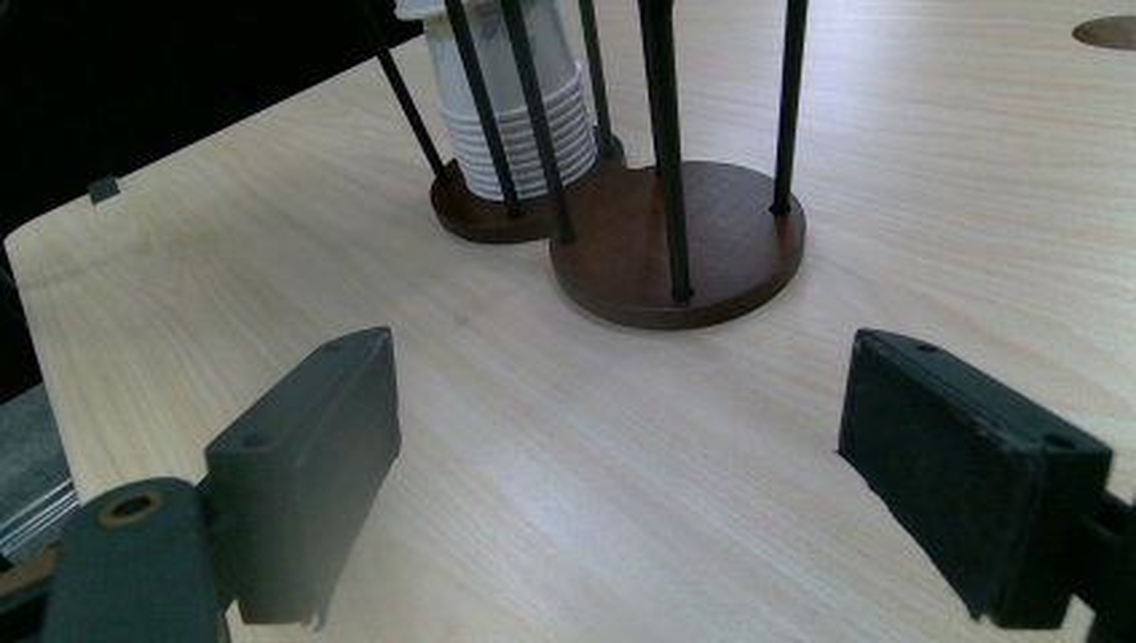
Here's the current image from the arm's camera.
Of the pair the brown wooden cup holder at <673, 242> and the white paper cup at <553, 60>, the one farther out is the white paper cup.
